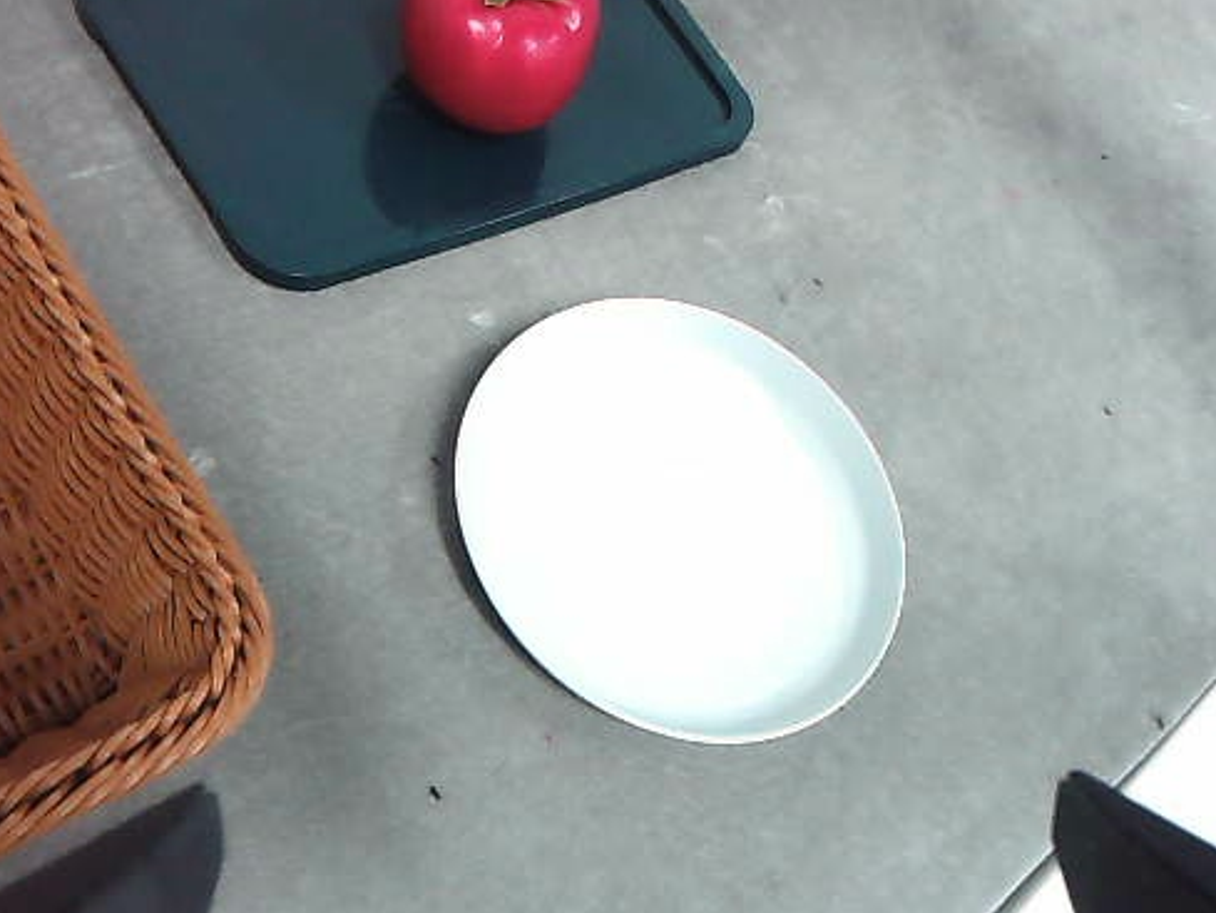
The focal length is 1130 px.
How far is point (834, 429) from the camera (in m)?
0.483
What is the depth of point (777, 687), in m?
0.428
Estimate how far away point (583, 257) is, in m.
0.490
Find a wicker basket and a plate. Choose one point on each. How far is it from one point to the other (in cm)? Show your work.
Wicker basket: at (53, 625), depth ≈ 34.2 cm
Plate: at (682, 518), depth ≈ 44.8 cm
Offset in the image plane ≈ 19.6 cm
Depth offset = 44.8 − 34.2 = 10.6 cm
Total distance = √(offset in the image plane² + depth offset²) = √(19.6² + 10.6²) = 22.3 cm
